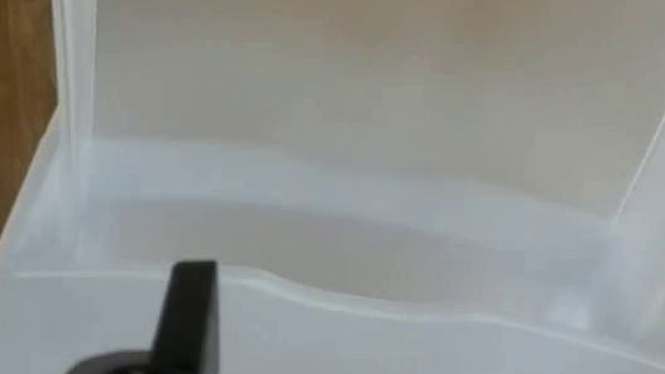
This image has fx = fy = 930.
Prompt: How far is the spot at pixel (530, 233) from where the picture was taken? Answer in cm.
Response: approx. 40.2cm

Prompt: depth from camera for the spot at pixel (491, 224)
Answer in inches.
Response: approx. 15.7in

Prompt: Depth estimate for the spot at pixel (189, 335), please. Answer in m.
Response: approx. 0.128m

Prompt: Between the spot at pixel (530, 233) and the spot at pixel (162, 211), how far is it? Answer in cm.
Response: approx. 15.7cm

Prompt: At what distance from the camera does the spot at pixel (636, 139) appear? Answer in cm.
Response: approx. 38.4cm

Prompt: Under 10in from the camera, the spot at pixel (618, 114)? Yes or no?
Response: no

